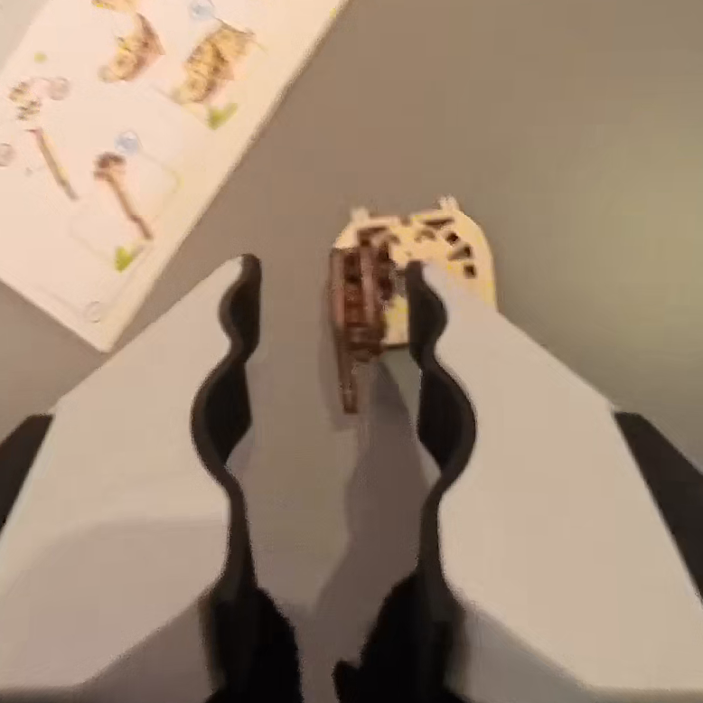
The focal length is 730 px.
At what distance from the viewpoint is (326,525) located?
20.2cm

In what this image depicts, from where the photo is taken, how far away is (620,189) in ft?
0.658

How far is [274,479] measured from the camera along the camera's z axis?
20.6 centimetres

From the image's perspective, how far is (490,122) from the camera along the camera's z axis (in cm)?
20.9

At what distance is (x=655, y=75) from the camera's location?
7.98 inches

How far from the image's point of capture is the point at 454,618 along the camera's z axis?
0.232 ft
